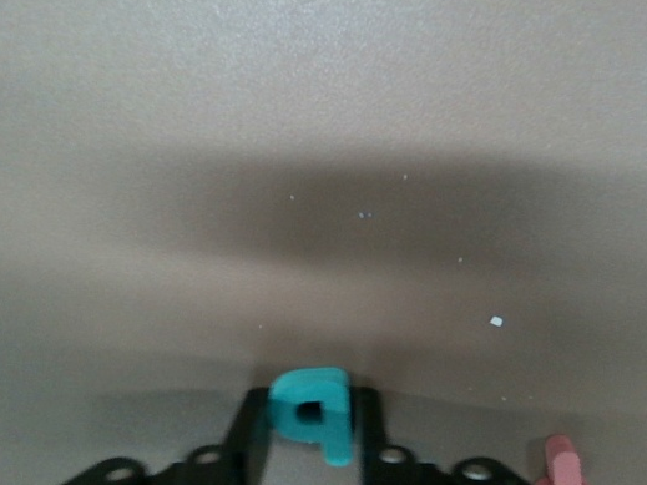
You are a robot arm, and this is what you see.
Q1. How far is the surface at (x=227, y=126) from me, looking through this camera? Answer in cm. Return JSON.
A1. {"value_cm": 13.4}

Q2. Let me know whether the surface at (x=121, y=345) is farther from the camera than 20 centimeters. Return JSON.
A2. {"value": false}

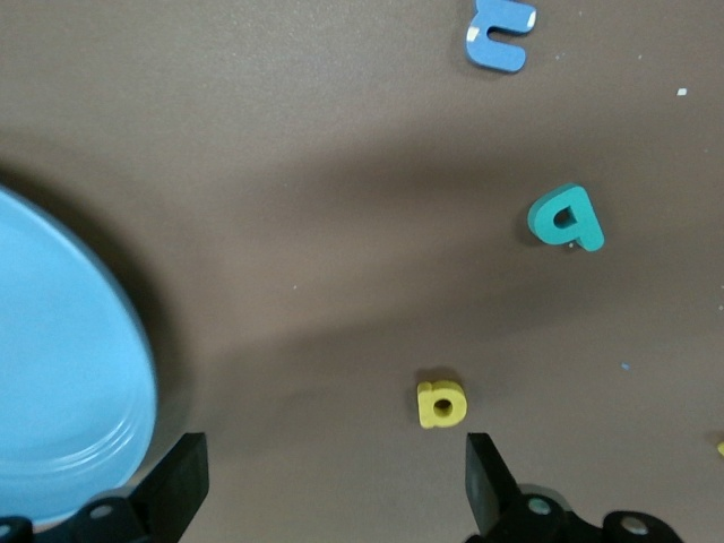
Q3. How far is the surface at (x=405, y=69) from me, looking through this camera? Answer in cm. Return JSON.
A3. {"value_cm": 17.3}

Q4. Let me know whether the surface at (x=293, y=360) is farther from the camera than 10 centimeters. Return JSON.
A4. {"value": true}

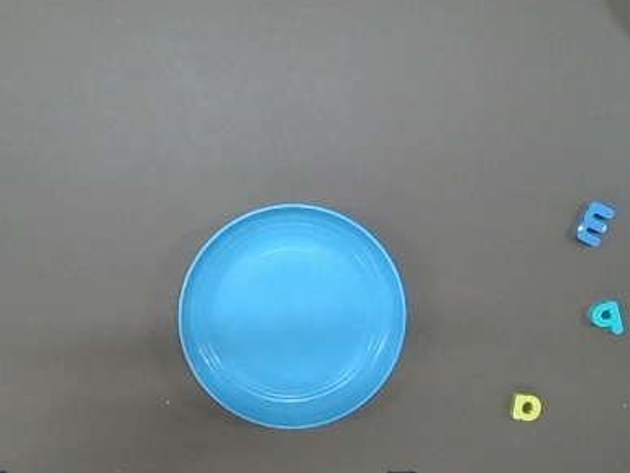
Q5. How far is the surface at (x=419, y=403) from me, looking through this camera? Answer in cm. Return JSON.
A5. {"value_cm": 59.6}

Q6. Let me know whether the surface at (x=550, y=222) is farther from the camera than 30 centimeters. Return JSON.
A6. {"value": true}

